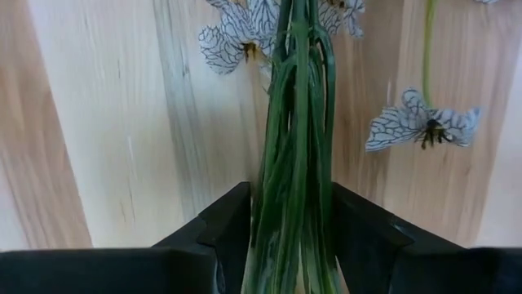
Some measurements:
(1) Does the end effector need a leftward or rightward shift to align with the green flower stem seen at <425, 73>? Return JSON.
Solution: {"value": "right"}
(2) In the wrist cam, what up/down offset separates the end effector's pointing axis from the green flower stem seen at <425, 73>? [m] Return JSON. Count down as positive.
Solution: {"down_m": -0.049}
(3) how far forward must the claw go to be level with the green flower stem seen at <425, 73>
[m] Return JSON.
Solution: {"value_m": 0.006}
